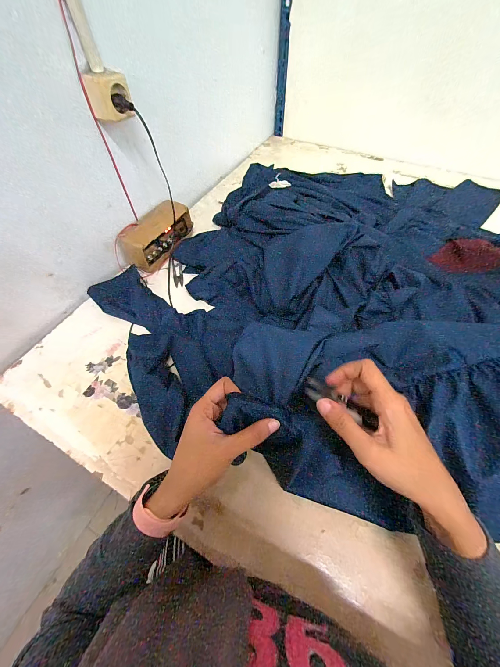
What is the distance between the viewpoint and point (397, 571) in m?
0.329

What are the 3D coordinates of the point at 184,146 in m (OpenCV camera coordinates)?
(-0.179, -0.513, 0.693)

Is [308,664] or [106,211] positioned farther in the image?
[106,211]

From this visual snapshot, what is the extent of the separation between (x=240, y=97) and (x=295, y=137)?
0.947 feet

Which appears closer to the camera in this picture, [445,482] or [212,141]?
[445,482]

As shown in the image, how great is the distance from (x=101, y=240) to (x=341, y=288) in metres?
0.514

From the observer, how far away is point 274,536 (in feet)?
1.148

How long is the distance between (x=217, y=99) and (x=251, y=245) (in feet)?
1.702

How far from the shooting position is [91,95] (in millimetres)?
424

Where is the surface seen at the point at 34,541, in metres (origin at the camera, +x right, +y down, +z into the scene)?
(-0.622, 0.601, 0.727)

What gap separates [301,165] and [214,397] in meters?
0.886

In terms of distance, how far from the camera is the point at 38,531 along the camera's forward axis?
2.406 ft

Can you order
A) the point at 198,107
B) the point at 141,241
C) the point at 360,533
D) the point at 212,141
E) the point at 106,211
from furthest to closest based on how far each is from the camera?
the point at 212,141 > the point at 198,107 > the point at 141,241 > the point at 106,211 > the point at 360,533

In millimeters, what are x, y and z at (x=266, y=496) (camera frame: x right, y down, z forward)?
(24, 239, 371)

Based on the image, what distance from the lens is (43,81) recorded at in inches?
15.78

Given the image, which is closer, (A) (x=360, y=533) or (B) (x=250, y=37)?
(A) (x=360, y=533)

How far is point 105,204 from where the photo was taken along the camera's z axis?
1.738ft

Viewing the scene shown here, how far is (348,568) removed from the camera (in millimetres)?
329

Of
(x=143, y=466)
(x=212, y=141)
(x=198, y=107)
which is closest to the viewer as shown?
(x=143, y=466)

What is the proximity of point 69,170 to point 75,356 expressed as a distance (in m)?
0.348

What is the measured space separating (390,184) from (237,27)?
595 millimetres

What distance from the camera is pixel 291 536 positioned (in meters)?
0.349

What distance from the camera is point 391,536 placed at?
0.348 m
